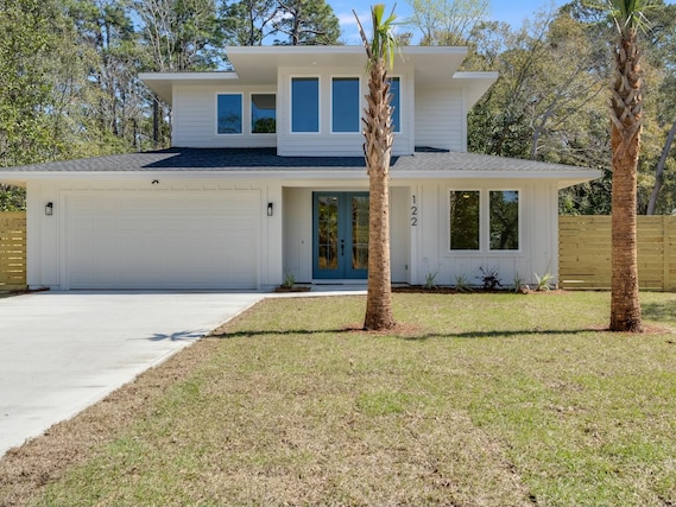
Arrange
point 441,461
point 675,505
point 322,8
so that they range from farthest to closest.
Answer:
point 322,8 → point 441,461 → point 675,505

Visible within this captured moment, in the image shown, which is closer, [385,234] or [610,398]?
[610,398]

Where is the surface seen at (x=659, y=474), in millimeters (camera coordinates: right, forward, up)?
(1907, 3138, -1309)

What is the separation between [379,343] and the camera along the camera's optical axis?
272 inches

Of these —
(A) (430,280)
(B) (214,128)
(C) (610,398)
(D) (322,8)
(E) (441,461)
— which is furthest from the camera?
(D) (322,8)

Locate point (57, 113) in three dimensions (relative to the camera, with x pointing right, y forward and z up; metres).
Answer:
(-11.80, 22.34, 5.90)

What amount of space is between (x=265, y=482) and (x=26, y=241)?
13080mm

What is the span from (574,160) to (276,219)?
17141 millimetres

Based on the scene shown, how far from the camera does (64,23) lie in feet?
76.8

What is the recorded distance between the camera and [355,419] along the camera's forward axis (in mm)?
4109

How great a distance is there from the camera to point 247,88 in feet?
53.2

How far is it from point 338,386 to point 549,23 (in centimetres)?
2346

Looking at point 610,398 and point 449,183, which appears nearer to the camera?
point 610,398

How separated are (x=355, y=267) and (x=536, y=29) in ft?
52.8

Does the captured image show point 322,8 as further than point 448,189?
Yes

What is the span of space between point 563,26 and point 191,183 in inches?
704

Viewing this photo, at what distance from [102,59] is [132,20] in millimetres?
2954

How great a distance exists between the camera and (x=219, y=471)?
10.6 feet

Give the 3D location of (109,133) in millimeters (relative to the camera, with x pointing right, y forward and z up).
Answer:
(-11088, 25795, 5832)

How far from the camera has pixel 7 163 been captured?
20.2 metres

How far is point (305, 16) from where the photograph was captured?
31.5m

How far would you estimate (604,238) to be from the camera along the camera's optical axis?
13742 mm

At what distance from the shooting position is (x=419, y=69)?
14.5 metres
